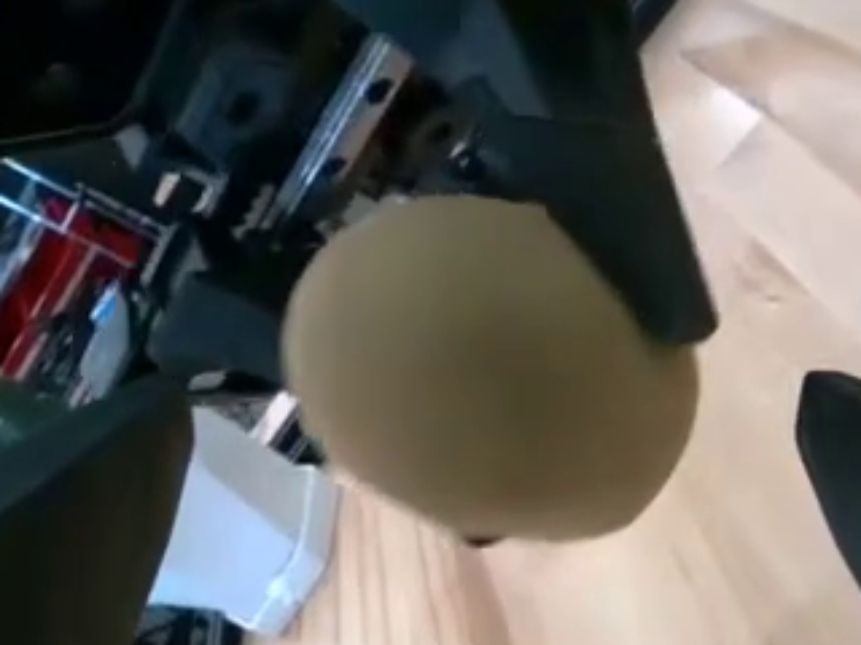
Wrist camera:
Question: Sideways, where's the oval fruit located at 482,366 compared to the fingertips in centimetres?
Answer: 0.2 centimetres to the left

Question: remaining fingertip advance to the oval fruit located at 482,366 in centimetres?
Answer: 0.9 centimetres

